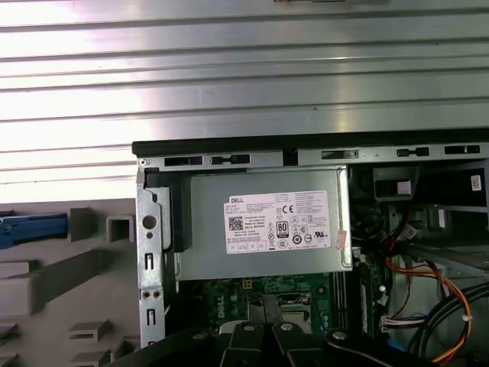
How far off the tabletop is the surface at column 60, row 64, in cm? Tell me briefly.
Relative to the tabletop, the height of the surface at column 60, row 64 is 0.0 cm.
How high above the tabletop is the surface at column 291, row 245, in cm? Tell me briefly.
The surface at column 291, row 245 is 15.5 cm above the tabletop.
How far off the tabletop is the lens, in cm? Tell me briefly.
The lens's height over the tabletop is 37.9 cm.
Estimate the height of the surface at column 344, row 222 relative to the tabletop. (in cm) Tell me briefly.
The surface at column 344, row 222 is 15.6 cm above the tabletop.
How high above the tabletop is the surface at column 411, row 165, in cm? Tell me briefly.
Measured up from the tabletop, the surface at column 411, row 165 is at 15.7 cm.
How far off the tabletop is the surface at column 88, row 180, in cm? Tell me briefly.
Relative to the tabletop, the height of the surface at column 88, row 180 is 0.0 cm.
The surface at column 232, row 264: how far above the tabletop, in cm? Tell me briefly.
The surface at column 232, row 264 is 15.5 cm above the tabletop.
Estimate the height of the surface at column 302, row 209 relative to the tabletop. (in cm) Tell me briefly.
Measured up from the tabletop, the surface at column 302, row 209 is at 15.6 cm.
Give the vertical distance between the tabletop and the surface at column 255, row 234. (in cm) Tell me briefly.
Relative to the tabletop, the height of the surface at column 255, row 234 is 15.6 cm.
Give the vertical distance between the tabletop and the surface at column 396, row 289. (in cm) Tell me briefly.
Relative to the tabletop, the height of the surface at column 396, row 289 is 1.9 cm.
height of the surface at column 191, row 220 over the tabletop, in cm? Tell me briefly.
Relative to the tabletop, the height of the surface at column 191, row 220 is 15.6 cm.
